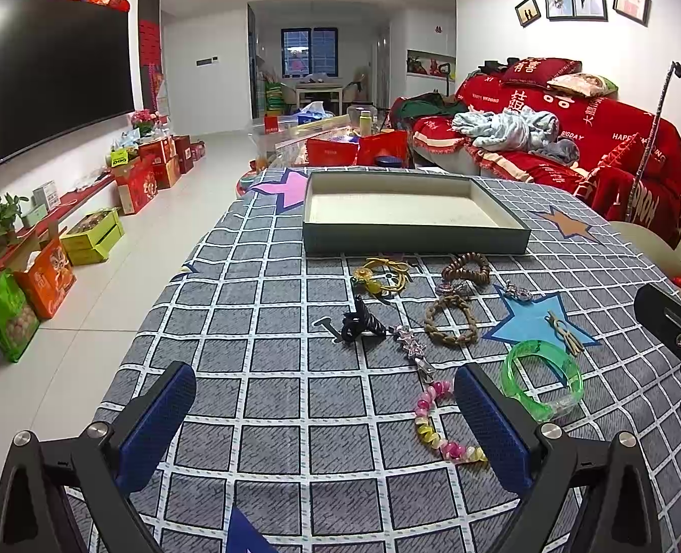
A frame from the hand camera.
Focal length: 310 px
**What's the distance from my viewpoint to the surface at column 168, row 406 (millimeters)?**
Maybe 80 mm.

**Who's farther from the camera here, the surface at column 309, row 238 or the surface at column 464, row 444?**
That would be the surface at column 309, row 238.

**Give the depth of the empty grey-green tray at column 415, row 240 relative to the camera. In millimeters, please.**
It's roughly 346 mm from the lens.

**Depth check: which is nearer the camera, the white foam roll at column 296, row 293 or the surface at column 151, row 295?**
No white foam roll in view, so I can't say.

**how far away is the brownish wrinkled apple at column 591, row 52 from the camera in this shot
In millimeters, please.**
I don't see any brownish wrinkled apple in this image.

